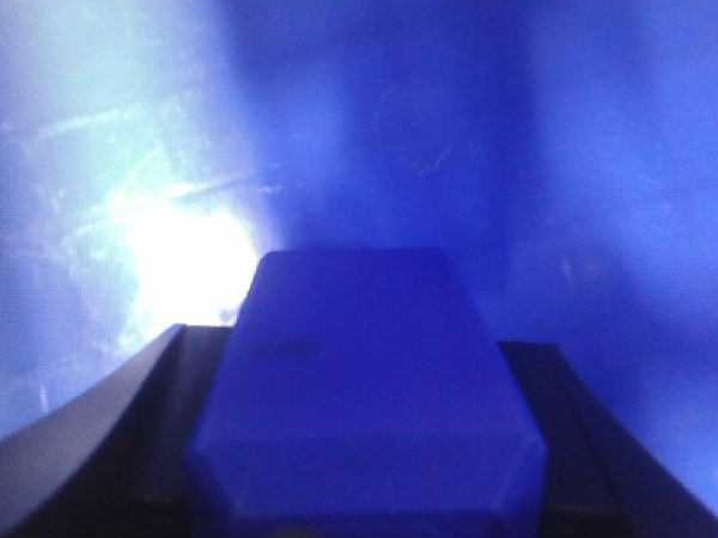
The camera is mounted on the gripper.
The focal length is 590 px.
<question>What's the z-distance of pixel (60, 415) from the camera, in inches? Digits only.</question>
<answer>3.2</answer>
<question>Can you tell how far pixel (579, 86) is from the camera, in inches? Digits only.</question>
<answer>6.0</answer>
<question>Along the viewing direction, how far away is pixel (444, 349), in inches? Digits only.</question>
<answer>3.3</answer>
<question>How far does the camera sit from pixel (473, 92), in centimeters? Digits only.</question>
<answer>15.4</answer>
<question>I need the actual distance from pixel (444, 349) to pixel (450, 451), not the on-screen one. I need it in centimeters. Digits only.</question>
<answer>1.9</answer>
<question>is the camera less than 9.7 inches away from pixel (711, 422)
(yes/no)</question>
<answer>yes</answer>
